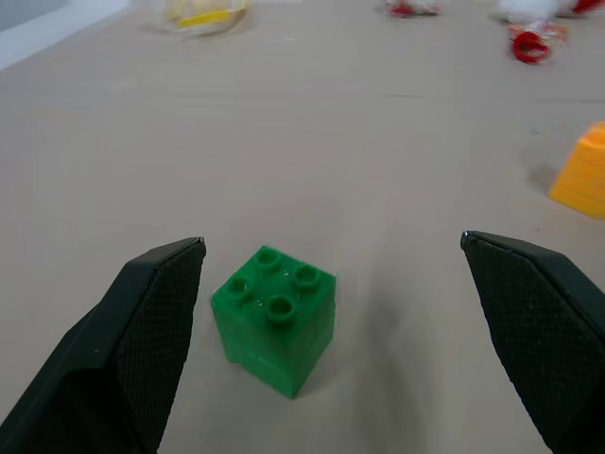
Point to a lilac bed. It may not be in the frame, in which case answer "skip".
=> skip
What distance separates point (527,339) from the camera?
=> ~2.9 inches.
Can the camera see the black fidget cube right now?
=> No.
At what distance from the camera does point (378,389) appear?
=> ~5.4 inches.
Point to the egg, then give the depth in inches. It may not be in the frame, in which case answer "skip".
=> skip
